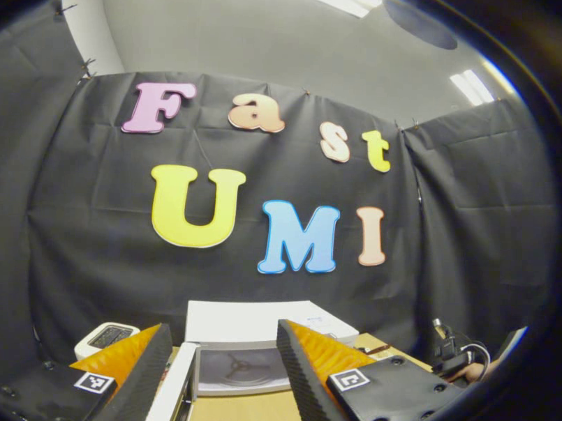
- Which of the two, the white toaster at pixel (107, 336) or the spot at (67, 269), is further from the camera?
Options: the spot at (67, 269) | the white toaster at pixel (107, 336)
- the spot at (67, 269)
- So how far away from us is the spot at (182, 170) in this picture?
Options: 115 inches | 31 inches | 59 inches
- 31 inches
- Compute the norm of the vector from the spot at (197, 216) to the white toaster at pixel (107, 336).
Options: 166 inches | 22 inches | 85 inches | 43 inches
- 22 inches
- Is the spot at (282, 109) less than 60 inches away from where the picture was taken?
Options: No | Yes
- Yes
- Tell me the distance between the spot at (182, 170) and the spot at (67, 269).
Options: 36 inches | 25 inches | 53 inches
- 25 inches
- What's the straight distance from the spot at (331, 327) over to the spot at (131, 74)?
Options: 30 inches | 58 inches | 8 inches | 15 inches
- 58 inches
- Give me the range from the camera to the spot at (131, 74).
Options: 81 inches | 30 inches | 49 inches | 18 inches
- 30 inches
